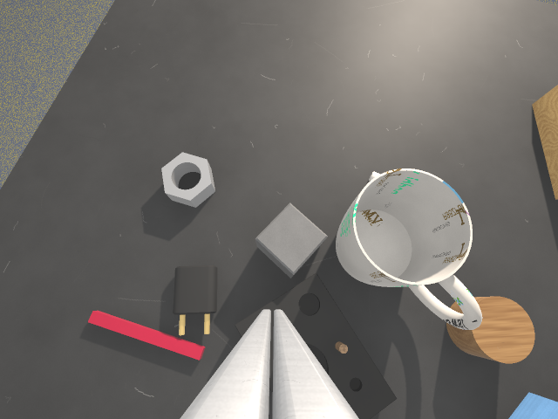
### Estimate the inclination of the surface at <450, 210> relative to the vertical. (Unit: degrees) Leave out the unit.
0

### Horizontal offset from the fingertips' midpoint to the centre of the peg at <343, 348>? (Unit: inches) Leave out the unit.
2

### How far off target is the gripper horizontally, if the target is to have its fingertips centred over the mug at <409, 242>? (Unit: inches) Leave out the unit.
4

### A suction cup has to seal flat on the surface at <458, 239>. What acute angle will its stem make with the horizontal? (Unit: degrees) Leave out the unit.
0

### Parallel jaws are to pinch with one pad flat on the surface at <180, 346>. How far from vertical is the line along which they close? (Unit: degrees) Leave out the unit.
1

